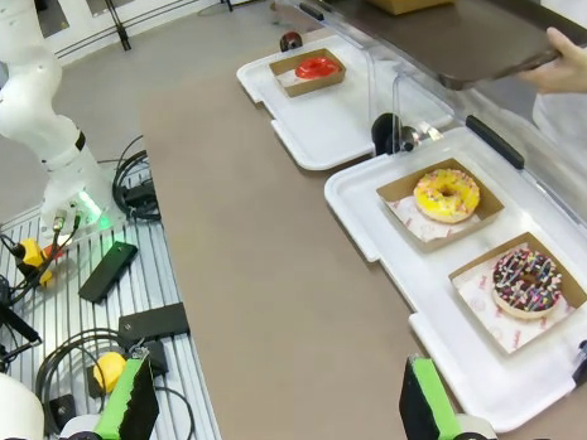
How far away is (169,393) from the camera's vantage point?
0.686 metres

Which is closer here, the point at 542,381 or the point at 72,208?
the point at 542,381

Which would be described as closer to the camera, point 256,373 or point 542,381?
point 542,381

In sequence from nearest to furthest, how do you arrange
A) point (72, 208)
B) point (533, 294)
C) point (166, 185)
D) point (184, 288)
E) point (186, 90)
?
point (533, 294)
point (184, 288)
point (166, 185)
point (72, 208)
point (186, 90)

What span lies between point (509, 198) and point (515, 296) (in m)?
0.206

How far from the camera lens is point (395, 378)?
501mm

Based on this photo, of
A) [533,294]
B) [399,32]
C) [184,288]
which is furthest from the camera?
[184,288]

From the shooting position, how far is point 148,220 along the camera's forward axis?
99.2cm

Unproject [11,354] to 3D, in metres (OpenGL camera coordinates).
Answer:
(-0.519, -0.249, -0.709)

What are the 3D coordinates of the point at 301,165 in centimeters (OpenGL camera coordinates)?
(1.4, 9.4, -78.9)

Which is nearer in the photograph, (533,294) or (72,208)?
(533,294)

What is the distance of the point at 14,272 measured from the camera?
95.7 cm

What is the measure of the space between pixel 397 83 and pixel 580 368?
43.7 centimetres

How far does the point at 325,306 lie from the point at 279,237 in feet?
0.474

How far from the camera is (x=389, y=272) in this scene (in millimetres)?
588

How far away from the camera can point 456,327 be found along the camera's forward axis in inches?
20.60

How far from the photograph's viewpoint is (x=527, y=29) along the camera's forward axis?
22.05 inches

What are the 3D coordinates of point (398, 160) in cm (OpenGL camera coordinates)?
(17.1, 9.6, -72.7)

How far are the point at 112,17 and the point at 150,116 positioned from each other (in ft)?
11.219

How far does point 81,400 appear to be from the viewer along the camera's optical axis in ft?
2.278

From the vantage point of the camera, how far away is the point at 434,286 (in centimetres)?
56.9

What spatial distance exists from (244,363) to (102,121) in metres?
2.752

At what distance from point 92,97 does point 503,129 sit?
3.355 m
